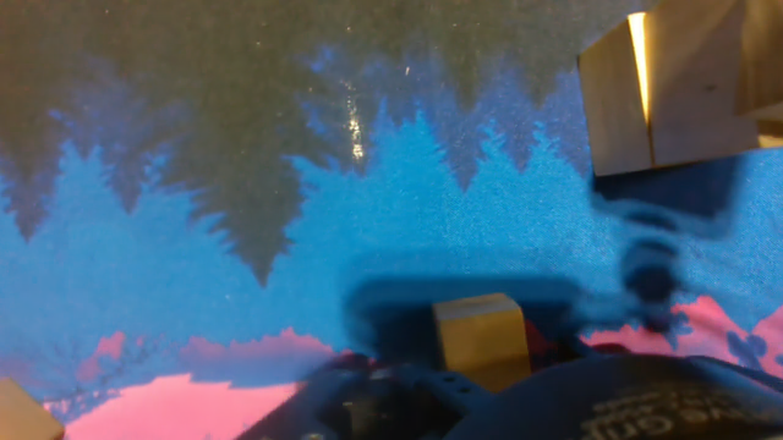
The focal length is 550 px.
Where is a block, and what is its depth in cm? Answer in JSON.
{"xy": [480, 322], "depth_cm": 19.5}
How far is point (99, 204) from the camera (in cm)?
21.5
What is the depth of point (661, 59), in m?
0.170
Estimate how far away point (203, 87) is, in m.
0.217
